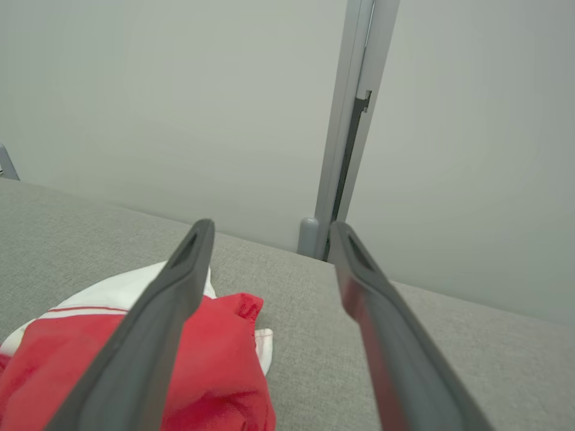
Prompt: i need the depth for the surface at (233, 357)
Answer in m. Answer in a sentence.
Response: The camera is separated from the surface at (233, 357) by 0.153 m.

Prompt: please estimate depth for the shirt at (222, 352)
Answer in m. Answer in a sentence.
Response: Relative to the camera, the shirt at (222, 352) sits at a depth of 0.152 m.

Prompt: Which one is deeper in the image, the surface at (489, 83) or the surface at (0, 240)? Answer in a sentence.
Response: Seen from the camera, of the surface at (0, 240) and the surface at (489, 83) the further one is the surface at (489, 83).

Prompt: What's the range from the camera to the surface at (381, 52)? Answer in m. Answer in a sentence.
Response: From where the picture was taken, the surface at (381, 52) is about 0.427 m away.

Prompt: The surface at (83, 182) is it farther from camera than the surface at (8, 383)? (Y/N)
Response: Y

